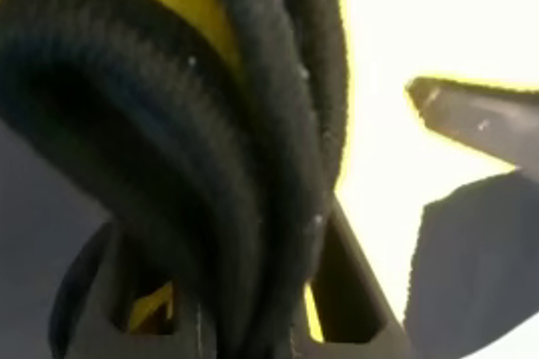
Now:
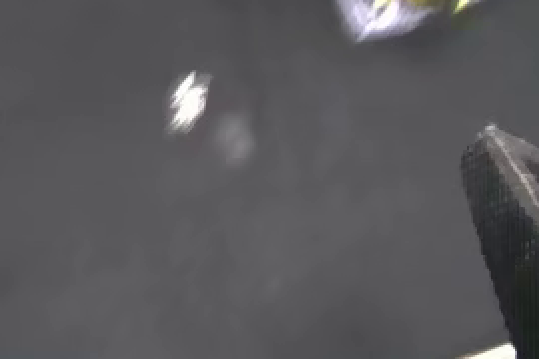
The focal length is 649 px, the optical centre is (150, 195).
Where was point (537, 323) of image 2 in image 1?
on the gripper
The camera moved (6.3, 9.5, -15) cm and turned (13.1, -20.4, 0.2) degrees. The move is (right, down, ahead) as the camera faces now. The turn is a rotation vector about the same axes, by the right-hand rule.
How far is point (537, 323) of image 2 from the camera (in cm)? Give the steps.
Match in image 1: it moves with the camera, so can't triangulate
Depth by eye ~ 9.1 cm
